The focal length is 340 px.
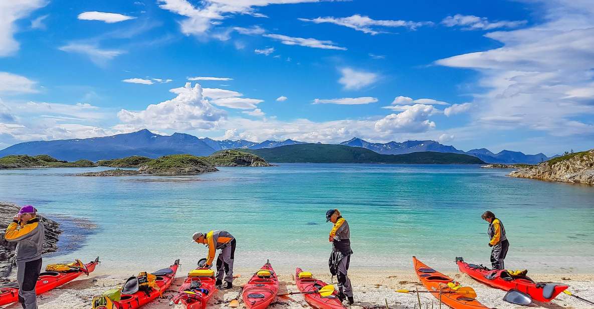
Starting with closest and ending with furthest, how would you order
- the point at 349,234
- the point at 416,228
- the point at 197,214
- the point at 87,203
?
1. the point at 349,234
2. the point at 416,228
3. the point at 197,214
4. the point at 87,203

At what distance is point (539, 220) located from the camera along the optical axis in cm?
2797

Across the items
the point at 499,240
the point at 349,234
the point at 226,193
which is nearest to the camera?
the point at 349,234

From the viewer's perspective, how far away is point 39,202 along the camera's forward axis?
121 feet

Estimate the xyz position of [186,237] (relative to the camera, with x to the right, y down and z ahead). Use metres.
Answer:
(-6.85, 5.13, 20.72)

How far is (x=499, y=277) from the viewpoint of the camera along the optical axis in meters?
11.4

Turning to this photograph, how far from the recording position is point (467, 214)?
31.0 metres

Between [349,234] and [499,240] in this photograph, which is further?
[499,240]

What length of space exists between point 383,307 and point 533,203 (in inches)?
1542

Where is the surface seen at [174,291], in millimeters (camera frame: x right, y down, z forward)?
(-4091, 4586, 11211)

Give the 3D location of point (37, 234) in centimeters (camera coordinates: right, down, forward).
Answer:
(-651, 201, 841)

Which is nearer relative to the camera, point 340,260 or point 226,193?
point 340,260

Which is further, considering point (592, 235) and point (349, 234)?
point (592, 235)

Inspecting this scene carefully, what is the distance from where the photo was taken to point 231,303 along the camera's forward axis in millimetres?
10188

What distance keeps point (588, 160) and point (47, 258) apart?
10275cm

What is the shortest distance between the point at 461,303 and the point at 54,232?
21.9 m

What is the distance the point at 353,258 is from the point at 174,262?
8.55m

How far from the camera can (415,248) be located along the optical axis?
18312mm

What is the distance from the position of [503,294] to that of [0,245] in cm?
2004

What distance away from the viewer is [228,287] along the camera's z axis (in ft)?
38.2

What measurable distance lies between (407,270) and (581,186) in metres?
72.1

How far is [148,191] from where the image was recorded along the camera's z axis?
51.7m

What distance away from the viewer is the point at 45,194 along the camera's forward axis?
45.2 m
